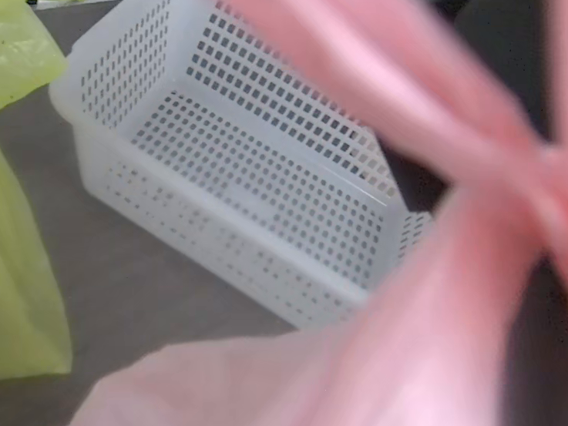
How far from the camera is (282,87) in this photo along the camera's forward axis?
55.5 centimetres

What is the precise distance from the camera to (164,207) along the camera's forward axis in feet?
1.235

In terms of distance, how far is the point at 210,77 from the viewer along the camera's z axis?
555 millimetres

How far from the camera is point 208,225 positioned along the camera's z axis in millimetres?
367

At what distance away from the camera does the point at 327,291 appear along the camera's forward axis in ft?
1.171

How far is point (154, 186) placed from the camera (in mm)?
350

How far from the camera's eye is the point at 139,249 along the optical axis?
0.417 metres

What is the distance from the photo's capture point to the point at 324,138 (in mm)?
573

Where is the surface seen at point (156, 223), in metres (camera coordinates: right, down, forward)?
(-0.101, 0.007, 0.402)

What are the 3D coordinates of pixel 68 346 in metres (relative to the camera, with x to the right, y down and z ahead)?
(-0.143, 0.084, 0.322)

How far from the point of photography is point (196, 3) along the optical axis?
516mm

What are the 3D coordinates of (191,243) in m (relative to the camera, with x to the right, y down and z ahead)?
(-0.073, 0.022, 0.404)
